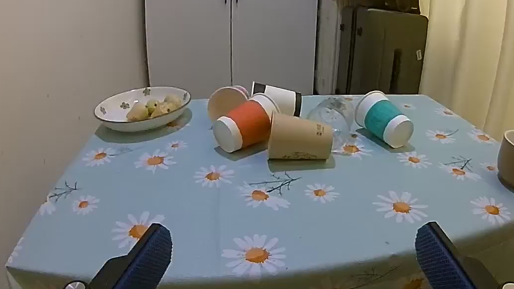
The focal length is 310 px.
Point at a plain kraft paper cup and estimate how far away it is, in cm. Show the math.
Location: (300, 138)
Edge pixels: (269, 135), (331, 147)
Size in the image = sqrt((331 - 269)^2 + (147 - 135)^2) = 63 px
Actual size: about 9.0 cm
Distance = focal length * actual size / size in the image = 310 * 9.0 / 63 = 44.3 cm
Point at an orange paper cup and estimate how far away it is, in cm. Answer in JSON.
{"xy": [243, 126], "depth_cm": 44.7}
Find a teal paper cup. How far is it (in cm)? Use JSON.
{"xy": [384, 119], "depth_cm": 49.4}
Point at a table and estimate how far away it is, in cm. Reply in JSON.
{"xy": [344, 256], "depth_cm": 28.5}
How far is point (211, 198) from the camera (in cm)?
36.0
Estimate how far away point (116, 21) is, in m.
1.160
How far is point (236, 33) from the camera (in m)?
1.671
